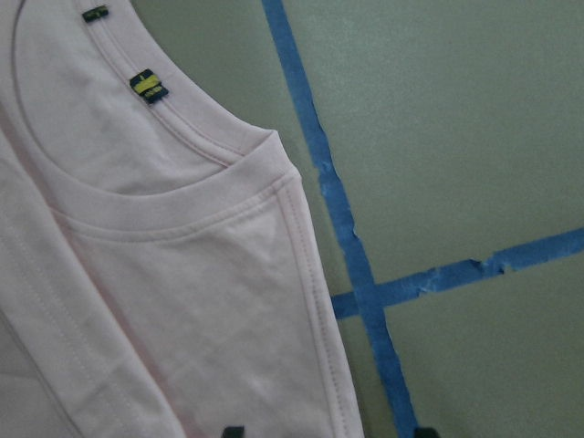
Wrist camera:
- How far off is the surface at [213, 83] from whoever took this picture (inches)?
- 8 in
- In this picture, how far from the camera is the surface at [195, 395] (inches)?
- 7 in
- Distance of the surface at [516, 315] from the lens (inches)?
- 7 in
